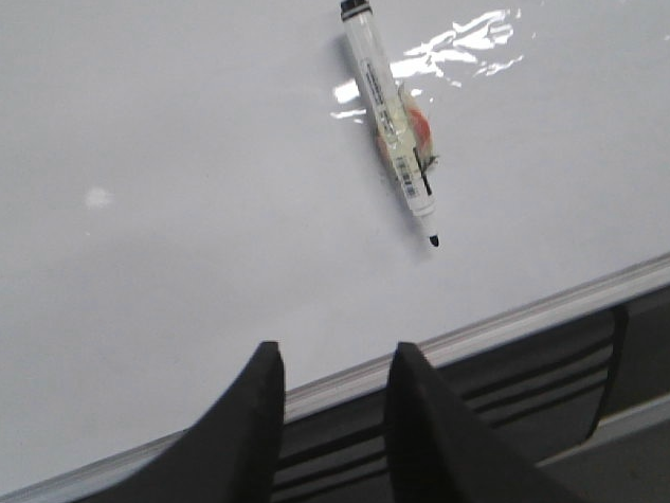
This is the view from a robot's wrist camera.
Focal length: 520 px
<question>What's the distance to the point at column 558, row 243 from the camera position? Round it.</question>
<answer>0.32 m, roughly.</answer>
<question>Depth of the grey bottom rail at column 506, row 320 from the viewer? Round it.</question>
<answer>It's roughly 0.33 m from the lens.</answer>
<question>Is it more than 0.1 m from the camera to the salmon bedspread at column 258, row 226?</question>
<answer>The camera can't see the salmon bedspread from here.</answer>
